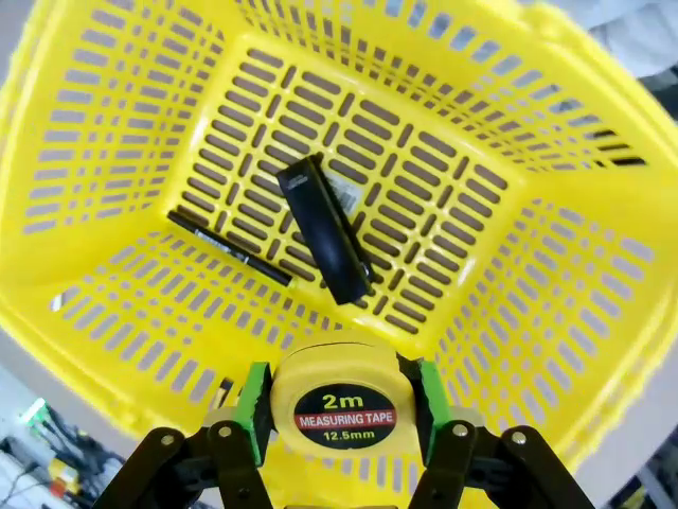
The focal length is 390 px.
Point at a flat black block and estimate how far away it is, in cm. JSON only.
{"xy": [323, 228], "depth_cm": 27.6}
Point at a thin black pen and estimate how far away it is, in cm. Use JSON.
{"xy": [228, 249], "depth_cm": 32.4}
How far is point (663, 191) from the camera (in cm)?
14.3
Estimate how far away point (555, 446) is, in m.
0.17
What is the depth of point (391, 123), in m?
0.30
